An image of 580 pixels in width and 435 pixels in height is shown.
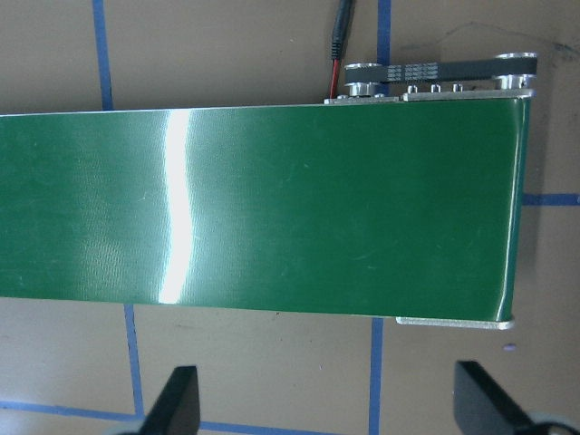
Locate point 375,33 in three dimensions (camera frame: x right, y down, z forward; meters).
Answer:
(0.063, -0.141, 0.327)

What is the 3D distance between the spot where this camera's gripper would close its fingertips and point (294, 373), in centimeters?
26.2

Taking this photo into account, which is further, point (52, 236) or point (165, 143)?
point (52, 236)

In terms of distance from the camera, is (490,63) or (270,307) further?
(270,307)

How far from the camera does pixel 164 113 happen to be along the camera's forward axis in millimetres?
296

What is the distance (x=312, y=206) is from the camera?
0.962 feet

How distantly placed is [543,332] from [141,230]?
13.51 inches

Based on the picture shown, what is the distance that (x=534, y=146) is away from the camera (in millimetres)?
327

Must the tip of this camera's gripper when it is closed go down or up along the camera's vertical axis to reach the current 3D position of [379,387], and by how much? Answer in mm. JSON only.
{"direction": "down", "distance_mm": 102}

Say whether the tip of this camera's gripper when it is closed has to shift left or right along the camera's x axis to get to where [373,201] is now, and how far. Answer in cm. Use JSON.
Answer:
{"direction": "right", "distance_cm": 4.3}

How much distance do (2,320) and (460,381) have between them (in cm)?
48.4

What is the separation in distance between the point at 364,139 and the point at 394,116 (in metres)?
0.024

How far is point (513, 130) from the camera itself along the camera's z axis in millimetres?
262

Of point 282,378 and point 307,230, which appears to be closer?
point 307,230

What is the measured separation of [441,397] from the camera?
385 mm

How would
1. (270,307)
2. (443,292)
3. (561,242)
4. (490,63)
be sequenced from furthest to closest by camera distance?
(561,242), (270,307), (443,292), (490,63)

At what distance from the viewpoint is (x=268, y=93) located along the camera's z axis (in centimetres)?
35.0

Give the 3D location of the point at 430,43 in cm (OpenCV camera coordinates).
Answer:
(10.4, -13.2, 32.2)

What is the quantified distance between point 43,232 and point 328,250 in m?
0.225

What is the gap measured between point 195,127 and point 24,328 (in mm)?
321

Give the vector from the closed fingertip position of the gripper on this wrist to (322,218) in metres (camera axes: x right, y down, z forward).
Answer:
(0.008, -0.057, 0.134)

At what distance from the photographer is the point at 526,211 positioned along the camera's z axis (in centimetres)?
33.9

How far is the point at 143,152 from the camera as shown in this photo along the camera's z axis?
1.001ft

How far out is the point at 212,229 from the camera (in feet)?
1.014

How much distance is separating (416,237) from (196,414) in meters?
0.193

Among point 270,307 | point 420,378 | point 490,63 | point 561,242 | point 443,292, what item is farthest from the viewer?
point 420,378

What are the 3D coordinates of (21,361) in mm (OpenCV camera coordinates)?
(-299, 160, 454)
